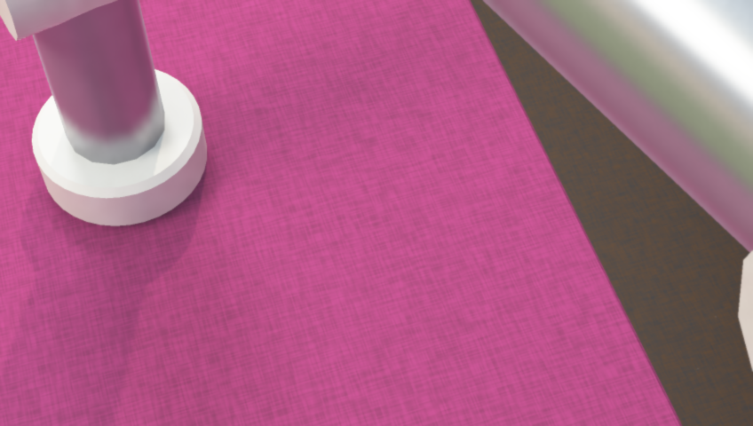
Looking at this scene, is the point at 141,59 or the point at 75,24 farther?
the point at 141,59

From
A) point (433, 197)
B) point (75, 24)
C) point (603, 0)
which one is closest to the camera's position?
point (603, 0)

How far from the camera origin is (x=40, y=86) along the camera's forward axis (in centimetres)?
80.0

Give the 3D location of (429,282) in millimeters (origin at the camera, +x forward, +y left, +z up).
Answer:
(716, -29, -38)

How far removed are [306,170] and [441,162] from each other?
0.258 feet

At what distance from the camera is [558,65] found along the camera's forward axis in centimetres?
28.2

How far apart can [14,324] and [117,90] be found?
0.141 metres

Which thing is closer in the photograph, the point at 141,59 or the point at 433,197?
the point at 141,59

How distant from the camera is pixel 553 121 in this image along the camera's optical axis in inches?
72.24

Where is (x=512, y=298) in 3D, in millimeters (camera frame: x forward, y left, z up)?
(710, -74, -47)

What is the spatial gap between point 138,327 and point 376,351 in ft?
0.424

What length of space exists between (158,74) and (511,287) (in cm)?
23.8

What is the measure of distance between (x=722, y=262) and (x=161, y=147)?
112.9 cm

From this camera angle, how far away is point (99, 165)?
72.1cm

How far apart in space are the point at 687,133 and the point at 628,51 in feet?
0.066

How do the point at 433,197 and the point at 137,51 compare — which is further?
the point at 433,197

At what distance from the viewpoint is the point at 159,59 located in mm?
811

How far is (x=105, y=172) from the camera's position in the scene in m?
0.718

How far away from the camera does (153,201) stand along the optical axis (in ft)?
2.380

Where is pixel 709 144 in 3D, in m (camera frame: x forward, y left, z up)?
(0.253, -0.064, 0.013)

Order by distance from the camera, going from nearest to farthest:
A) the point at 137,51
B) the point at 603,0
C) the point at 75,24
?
the point at 603,0, the point at 75,24, the point at 137,51

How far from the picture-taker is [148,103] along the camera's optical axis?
703 mm

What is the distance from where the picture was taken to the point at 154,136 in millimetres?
723
